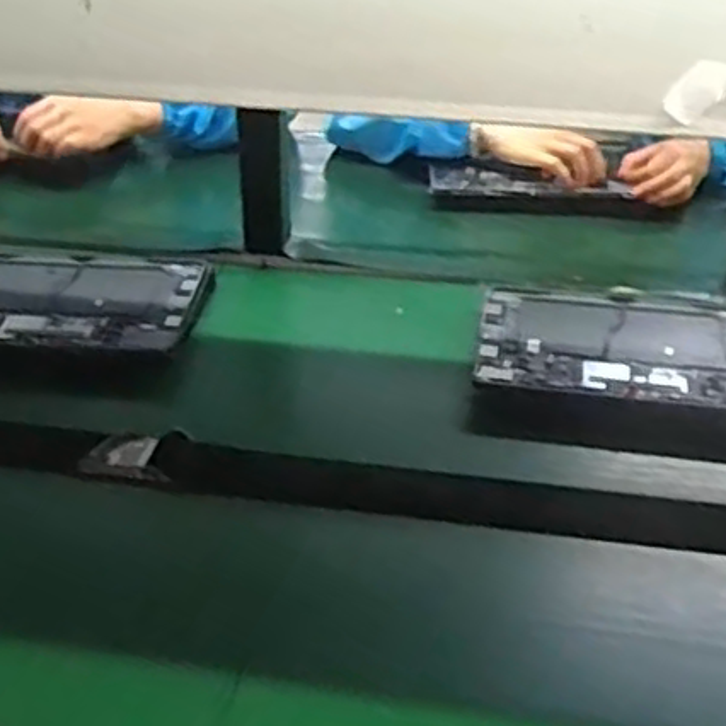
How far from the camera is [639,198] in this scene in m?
1.165

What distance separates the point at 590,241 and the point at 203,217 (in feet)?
1.707

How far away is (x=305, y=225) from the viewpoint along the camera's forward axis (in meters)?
1.386

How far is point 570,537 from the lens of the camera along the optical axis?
0.767 meters

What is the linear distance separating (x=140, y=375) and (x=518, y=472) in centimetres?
33.5

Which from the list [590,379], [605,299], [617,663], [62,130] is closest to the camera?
[617,663]

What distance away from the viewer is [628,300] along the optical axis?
971mm

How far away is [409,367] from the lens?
863 millimetres

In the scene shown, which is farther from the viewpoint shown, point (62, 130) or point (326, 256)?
point (62, 130)

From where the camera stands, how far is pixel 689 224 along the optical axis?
1.211 meters

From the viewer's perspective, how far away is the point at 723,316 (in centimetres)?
94.5

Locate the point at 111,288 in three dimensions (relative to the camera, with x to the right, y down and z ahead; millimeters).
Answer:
(-240, -71, 960)

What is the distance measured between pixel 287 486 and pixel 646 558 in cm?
27.0

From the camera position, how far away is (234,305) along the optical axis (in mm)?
976

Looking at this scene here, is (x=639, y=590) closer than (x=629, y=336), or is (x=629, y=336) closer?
(x=639, y=590)

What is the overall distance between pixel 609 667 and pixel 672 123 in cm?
55.9

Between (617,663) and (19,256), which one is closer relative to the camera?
(617,663)

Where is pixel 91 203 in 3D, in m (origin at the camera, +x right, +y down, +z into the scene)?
(-0.346, -0.203, 1.278)

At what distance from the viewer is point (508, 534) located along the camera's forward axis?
2.524 feet

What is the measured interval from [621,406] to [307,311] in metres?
0.308

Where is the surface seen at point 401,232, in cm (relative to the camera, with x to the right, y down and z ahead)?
(4.2, -14.5, 112.6)

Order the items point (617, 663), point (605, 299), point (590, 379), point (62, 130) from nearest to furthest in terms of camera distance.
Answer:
point (617, 663), point (590, 379), point (605, 299), point (62, 130)

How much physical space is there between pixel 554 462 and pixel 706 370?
6.01 inches
